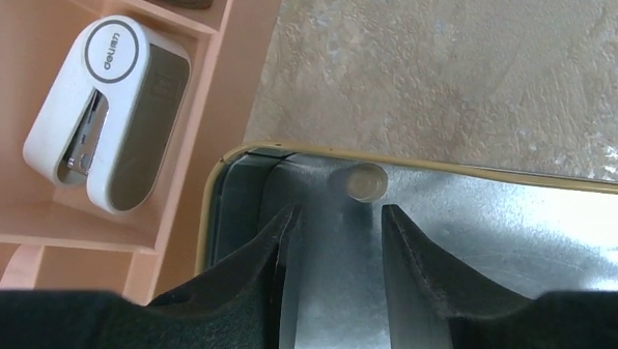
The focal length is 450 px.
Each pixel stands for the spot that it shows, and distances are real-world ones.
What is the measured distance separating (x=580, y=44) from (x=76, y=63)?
18.5 centimetres

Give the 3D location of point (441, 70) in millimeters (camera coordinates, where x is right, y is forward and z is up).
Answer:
(54, 179, 42)

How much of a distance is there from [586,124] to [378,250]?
3.73 inches

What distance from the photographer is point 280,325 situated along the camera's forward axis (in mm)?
97

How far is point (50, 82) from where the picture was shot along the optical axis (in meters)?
0.169

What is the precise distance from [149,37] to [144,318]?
0.128 meters

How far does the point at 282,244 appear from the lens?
108mm

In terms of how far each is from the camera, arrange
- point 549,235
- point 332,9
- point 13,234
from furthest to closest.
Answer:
point 332,9
point 549,235
point 13,234

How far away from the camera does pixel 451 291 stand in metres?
0.077

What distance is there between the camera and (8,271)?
17.0cm

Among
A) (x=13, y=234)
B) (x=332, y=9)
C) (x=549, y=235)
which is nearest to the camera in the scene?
(x=13, y=234)

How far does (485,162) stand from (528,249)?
3.7 centimetres

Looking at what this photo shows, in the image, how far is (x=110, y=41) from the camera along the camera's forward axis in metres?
0.152

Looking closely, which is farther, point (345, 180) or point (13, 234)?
point (345, 180)

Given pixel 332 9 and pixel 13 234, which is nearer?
pixel 13 234

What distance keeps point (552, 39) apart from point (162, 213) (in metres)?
0.164

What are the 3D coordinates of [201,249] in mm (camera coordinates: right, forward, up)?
(-32, 139, -22)

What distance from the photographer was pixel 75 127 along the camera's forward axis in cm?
15.9

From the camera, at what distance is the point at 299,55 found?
19.3 centimetres

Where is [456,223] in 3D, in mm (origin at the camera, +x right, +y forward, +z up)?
(58, 173, -19)

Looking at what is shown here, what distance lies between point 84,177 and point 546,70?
180 millimetres

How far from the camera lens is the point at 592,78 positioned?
0.165 meters

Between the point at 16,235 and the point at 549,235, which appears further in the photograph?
the point at 549,235
